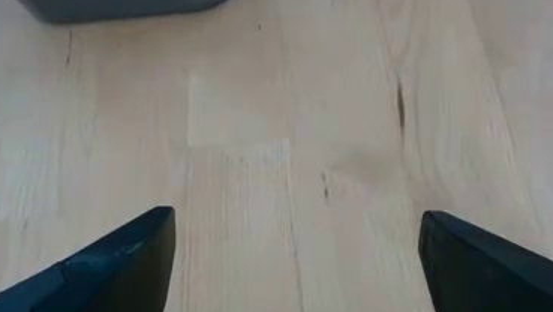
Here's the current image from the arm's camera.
Between the point at (54, 104) and the point at (237, 258), the one closer to the camera is the point at (237, 258).
Between the point at (116, 173) and the point at (237, 258), the distance is 0.068 meters.
Looking through the camera, the point at (499, 216) is about 0.194 meters away.
